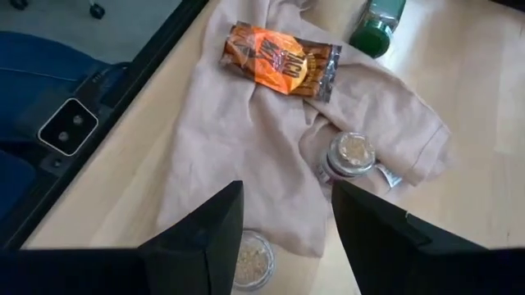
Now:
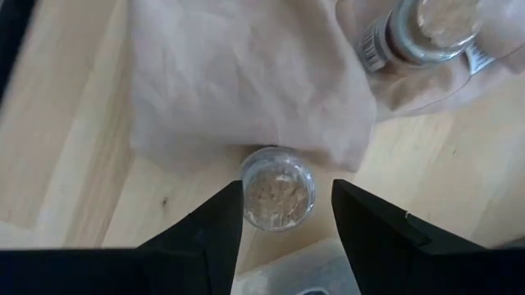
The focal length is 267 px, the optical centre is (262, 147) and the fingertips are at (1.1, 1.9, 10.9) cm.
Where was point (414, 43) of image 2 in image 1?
[341, 164]
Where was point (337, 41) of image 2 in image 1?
[298, 161]
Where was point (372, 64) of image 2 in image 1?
[322, 177]
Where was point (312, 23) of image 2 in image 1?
[283, 151]
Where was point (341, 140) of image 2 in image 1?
[306, 227]
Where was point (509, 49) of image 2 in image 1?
[404, 171]
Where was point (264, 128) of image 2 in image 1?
[252, 215]
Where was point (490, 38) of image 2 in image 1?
[392, 164]
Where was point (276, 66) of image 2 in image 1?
[260, 177]
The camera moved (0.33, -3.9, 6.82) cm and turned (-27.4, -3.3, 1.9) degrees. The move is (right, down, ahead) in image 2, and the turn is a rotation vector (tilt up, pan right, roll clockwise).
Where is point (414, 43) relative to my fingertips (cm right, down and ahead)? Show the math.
Match in image 1: (341, 164)
Lens distortion: small
With the camera's turn undone = (341, 164) rotated by (27.4, 3.3, -1.9) degrees = (365, 25)
Shift in x = 365 - 414 = -49 px
Pixels from centre = 365 - 262 = 103 px
Depth = (focal length * move right - pixels from centre * move ahead) / shift = (267 * 0.33 - 103 * 6.82) / (-49) = (88.11 - 702.46) / (-49) = -614.35 / (-49) = 12.5 cm
Right of the camera: about 7.3 cm
Down from the camera: about -4.9 cm
From the fingertips = (right, down, depth) - fingertips = (7.3, -4.9, 12.5) - (1.1, 1.9, 10.9) = (6.2, -6.8, 1.6) cm
Between the fingers? no
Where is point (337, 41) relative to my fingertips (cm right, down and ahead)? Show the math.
Match in image 1: (298, 161)
Lens distortion: small, but there's too little parallax to triangulate reliably
Estimated depth: about 14.3 cm
Right of the camera = (x - centre x) * depth / focal length = (337 - 262) * 14.3 / 267 = 4.0 cm
Down from the camera = (y - centre y) * depth / focal length = (41 - 147) * 14.3 / 267 = -5.7 cm
From the fingertips = (right, down, depth) - fingertips = (4.0, -5.7, 14.3) - (1.1, 1.9, 10.9) = (2.9, -7.6, 3.4) cm
Between the fingers? no
